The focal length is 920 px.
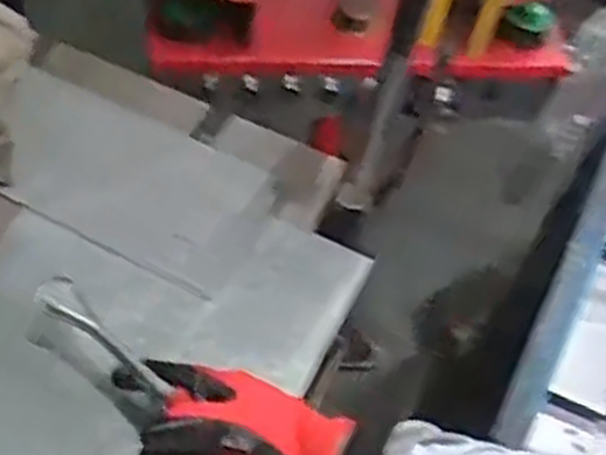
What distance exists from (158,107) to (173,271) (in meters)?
0.187

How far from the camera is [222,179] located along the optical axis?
2.532 ft

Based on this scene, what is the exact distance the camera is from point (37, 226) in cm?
69.0

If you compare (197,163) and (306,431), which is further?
(197,163)

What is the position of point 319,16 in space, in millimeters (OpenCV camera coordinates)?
(19, -283, 1269)

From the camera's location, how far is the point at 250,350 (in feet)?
2.214

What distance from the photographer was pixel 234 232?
73.6 centimetres

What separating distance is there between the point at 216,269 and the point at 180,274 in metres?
0.029

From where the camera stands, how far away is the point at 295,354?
26.67 inches

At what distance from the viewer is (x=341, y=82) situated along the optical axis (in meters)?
1.304

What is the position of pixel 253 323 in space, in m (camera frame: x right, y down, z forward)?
(-0.037, 0.071, 0.683)

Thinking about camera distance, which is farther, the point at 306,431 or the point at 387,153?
the point at 387,153

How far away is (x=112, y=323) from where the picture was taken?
0.648 metres

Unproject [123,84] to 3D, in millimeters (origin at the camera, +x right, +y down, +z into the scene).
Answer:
(-159, -126, 806)

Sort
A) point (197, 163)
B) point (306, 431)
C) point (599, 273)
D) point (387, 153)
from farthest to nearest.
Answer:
point (599, 273) → point (387, 153) → point (197, 163) → point (306, 431)

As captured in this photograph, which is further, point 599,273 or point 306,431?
point 599,273

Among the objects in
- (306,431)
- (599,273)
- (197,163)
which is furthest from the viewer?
(599,273)

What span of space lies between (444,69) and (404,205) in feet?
2.256

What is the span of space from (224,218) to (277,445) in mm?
252

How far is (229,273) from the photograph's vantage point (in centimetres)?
70.2

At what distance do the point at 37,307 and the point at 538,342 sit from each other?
1033 millimetres

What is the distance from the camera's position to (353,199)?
2.559 ft

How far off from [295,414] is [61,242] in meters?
0.238
